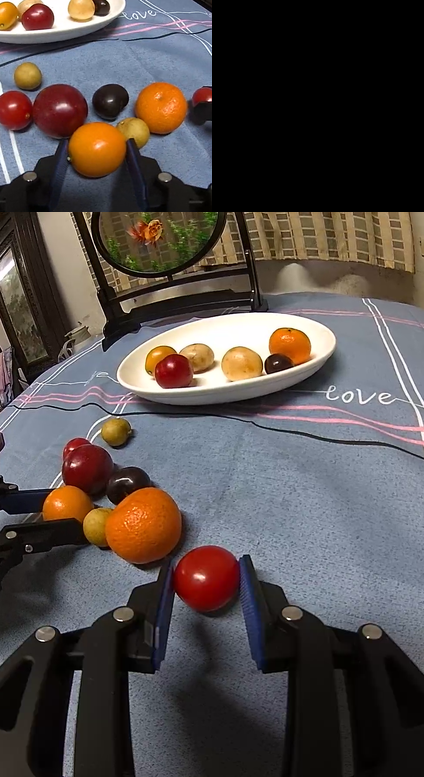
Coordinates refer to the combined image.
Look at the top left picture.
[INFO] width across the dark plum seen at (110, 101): 2.7 cm.
